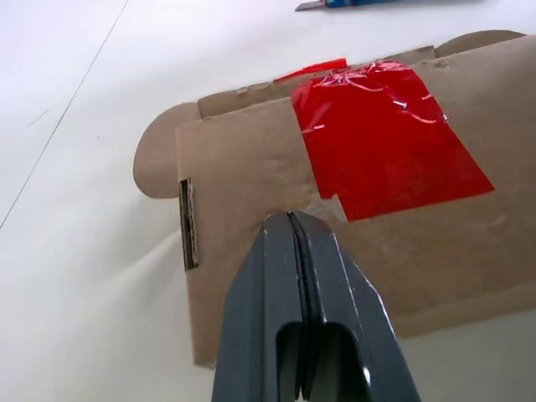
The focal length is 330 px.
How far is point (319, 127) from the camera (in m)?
0.120
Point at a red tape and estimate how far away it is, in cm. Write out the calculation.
Pixel: (384, 133)
Endpoints: (310, 162), (447, 121)
Apparent size = sqrt((447 - 310)^2 + (162 - 121)^2) = 143 px
Actual size: about 5.2 cm
Distance from the camera = focal length * actual size / apparent size = 330 * 5.2 / 143 = 12.0 cm
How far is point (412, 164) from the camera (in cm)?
10.9
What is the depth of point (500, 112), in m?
0.114
